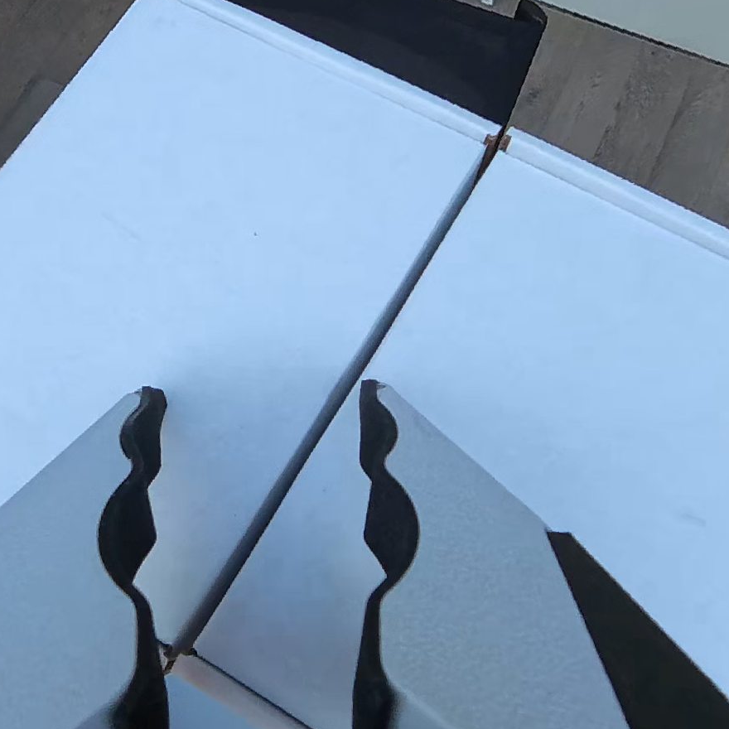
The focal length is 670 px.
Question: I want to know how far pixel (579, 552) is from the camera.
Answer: Around 0.094 metres

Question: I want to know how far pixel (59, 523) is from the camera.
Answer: Around 0.088 metres

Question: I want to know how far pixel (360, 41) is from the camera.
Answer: Around 0.937 metres

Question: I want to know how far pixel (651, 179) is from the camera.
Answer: Around 2.151 metres

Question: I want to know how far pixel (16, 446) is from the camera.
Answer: Around 0.142 metres

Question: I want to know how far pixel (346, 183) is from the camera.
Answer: Around 0.178 metres

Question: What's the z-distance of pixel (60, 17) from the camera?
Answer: Around 2.192 metres

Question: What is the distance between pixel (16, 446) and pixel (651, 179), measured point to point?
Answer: Around 2.250 metres

